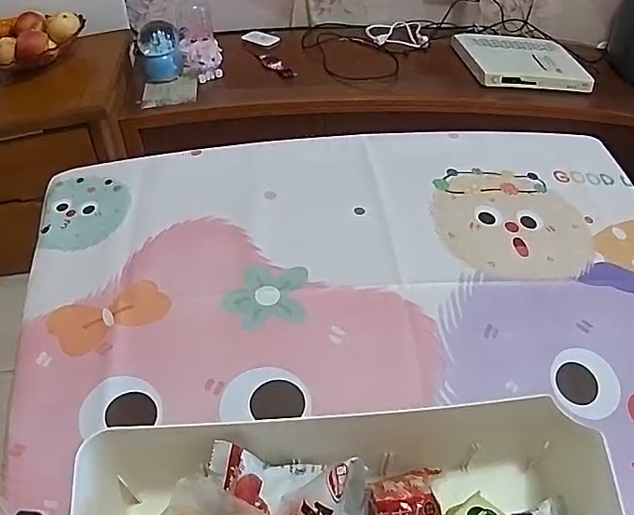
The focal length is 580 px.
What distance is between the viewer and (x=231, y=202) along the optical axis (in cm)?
57.0

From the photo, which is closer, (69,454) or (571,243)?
(69,454)

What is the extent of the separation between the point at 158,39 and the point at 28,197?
1.580 feet

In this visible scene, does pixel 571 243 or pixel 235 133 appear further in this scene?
pixel 235 133

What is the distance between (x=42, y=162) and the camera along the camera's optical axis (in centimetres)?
113.7

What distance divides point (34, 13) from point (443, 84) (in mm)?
983

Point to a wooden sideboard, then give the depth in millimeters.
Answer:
[420, 91], 1305 millimeters

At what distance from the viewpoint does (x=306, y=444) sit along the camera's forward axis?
32.7 cm

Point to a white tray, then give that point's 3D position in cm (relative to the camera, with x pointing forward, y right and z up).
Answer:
[601,481], at (29.7, 17.6, -12.6)

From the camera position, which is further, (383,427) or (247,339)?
(247,339)

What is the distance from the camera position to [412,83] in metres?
1.335

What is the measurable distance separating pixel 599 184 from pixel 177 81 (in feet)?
3.380

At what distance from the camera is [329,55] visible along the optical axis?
4.662 feet

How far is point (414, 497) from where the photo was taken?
0.334 meters

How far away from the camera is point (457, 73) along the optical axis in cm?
138.5

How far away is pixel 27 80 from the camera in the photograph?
1.167 metres

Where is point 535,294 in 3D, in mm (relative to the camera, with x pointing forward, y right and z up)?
(495, 199, -28)

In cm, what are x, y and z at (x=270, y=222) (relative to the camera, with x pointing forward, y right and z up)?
(55.0, -4.4, 3.4)

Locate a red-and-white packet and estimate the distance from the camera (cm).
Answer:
(304, 510), 30.1 cm

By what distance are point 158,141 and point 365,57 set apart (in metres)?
0.559
